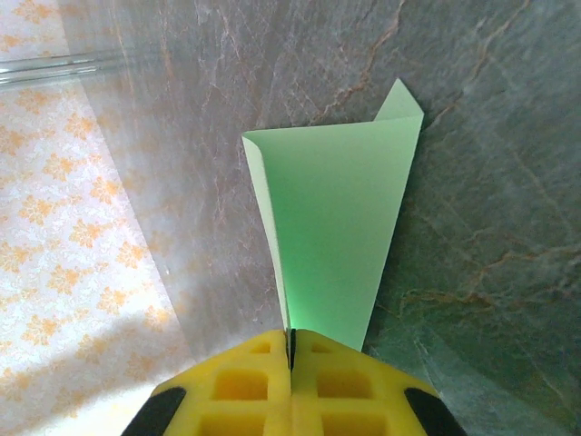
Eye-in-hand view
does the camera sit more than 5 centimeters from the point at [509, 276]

Yes

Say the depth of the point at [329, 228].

Approximately 9.8 centimeters

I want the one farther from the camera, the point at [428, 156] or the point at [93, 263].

The point at [93, 263]

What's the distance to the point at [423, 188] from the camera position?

Approximately 7.7 centimeters

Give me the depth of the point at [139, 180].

Approximately 45.4 centimeters

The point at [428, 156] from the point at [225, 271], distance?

Approximately 19.3 centimeters

